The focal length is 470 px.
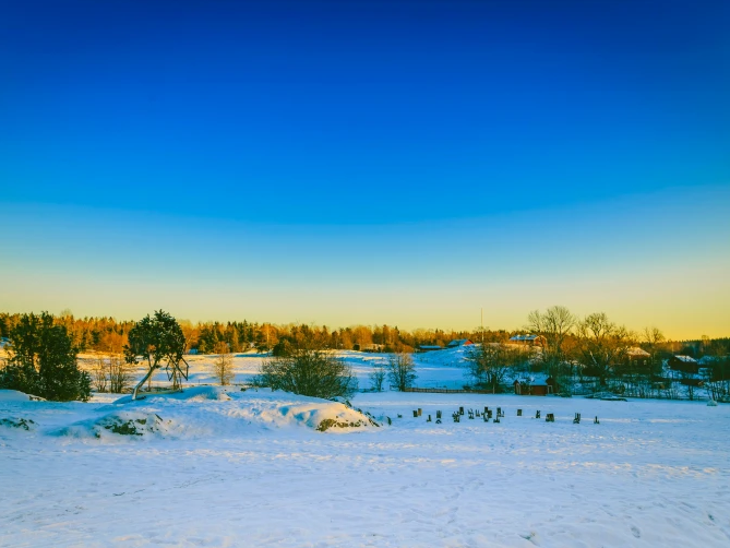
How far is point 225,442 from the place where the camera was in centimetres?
1797

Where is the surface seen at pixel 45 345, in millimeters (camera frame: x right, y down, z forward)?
(-23896, 5369, 33902)

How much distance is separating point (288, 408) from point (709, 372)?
7048cm

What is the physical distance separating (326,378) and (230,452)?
24103mm

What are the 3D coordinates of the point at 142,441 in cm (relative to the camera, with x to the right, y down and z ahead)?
(-855, 644, 1754)

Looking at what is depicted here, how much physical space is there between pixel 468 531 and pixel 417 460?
25.2 feet

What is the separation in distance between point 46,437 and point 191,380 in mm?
60016

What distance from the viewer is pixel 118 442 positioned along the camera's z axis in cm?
1689

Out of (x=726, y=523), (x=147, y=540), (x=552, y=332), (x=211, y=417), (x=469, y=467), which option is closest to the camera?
(x=147, y=540)

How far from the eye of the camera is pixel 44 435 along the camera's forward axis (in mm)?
16771

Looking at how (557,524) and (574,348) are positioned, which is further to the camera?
(574,348)

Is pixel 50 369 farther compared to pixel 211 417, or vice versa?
pixel 50 369

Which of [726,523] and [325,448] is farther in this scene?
[325,448]

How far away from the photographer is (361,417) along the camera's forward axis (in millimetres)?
25189

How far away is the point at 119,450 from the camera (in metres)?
15.4

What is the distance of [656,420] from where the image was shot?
108 ft

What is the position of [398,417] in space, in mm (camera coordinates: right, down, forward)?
(2313, 9987, 32424)

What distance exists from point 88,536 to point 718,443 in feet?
82.8

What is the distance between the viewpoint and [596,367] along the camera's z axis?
7274cm

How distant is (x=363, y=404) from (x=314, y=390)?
906 cm

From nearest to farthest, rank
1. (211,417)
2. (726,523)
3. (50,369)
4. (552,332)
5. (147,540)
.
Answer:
(147,540) → (726,523) → (211,417) → (50,369) → (552,332)

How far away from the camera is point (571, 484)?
1193 cm

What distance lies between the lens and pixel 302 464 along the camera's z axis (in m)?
14.0
